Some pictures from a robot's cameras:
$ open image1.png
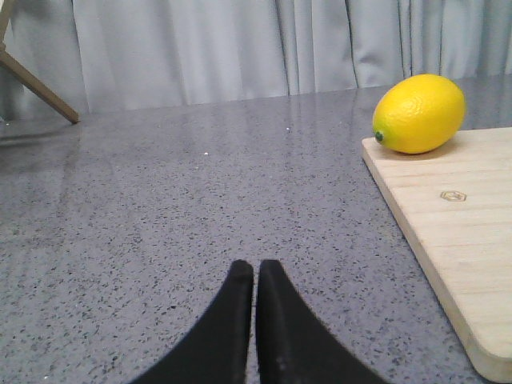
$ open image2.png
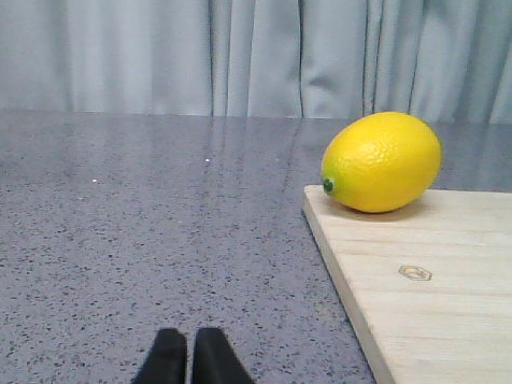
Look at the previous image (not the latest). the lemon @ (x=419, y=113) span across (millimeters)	80
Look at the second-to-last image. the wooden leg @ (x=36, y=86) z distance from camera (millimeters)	587
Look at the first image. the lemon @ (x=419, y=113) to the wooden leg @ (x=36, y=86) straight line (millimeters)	532
